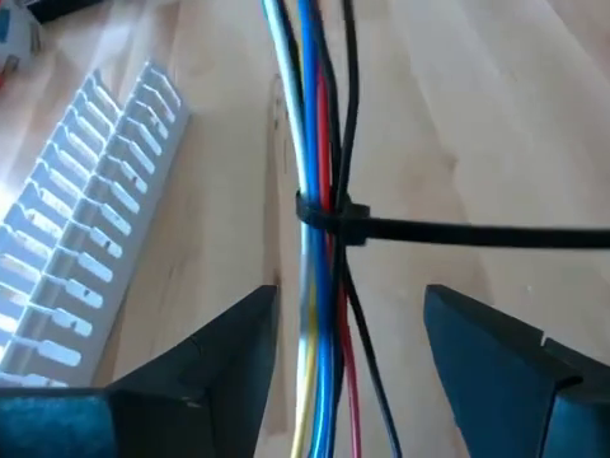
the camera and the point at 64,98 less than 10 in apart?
No
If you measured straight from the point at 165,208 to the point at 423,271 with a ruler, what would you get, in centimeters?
15.6
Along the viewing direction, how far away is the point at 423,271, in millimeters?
180
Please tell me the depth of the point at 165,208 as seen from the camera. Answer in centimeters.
25.0
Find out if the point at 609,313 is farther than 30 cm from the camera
No
